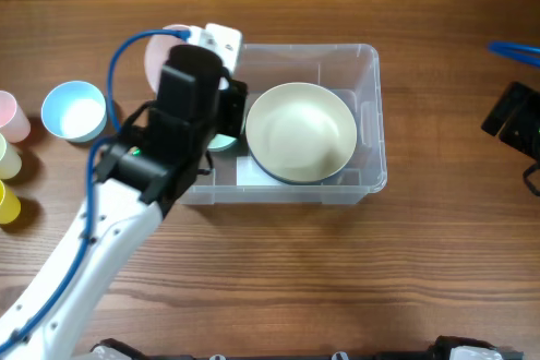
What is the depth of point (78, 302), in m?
0.419
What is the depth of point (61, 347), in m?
0.412
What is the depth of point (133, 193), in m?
0.458
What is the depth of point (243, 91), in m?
0.612
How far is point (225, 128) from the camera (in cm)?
63.6
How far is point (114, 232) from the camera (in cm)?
44.3
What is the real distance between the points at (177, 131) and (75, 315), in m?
0.198
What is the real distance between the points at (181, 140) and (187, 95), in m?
0.051
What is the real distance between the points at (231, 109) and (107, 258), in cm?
26.0
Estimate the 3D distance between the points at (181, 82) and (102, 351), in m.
0.387
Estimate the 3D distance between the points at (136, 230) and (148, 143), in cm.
8.7
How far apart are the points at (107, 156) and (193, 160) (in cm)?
8.3
